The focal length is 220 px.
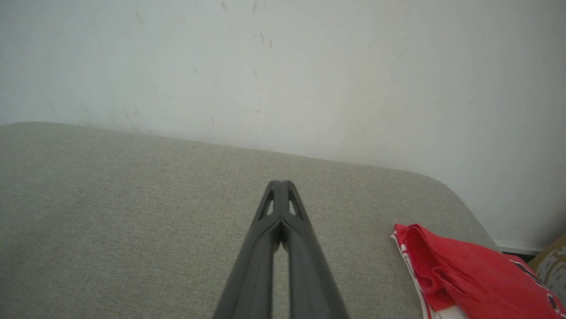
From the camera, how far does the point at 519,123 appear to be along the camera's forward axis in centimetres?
46.4

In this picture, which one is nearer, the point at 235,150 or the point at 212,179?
the point at 212,179

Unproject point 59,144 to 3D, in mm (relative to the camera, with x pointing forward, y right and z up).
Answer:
(411, -438, 30)

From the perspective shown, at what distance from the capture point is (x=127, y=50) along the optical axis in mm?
514

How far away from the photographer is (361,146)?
56.0 cm

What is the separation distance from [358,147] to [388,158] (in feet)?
0.279

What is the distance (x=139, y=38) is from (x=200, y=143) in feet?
0.948

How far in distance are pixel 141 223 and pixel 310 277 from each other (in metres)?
0.277

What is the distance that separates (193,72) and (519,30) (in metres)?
0.672

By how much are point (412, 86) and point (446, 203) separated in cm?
24.7

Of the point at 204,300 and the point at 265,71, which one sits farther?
the point at 265,71

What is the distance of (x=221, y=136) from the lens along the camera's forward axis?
1.999 feet

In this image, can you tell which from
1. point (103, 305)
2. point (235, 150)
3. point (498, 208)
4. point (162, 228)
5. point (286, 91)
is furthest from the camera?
point (498, 208)

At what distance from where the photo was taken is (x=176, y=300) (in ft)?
0.664

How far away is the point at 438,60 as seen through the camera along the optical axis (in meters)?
0.426

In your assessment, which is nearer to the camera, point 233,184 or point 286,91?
point 233,184

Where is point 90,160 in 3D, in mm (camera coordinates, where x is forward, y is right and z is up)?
(365, -329, -2)

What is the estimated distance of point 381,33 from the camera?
1.370 feet

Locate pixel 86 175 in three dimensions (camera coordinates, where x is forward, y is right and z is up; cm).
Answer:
(33.0, -30.4, -2.5)

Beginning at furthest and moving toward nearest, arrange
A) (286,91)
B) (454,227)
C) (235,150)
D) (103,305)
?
(286,91)
(235,150)
(454,227)
(103,305)

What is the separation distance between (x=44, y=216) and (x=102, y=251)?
0.109 metres

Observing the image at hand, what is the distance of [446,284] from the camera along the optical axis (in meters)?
0.196

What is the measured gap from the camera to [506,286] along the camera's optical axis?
200mm
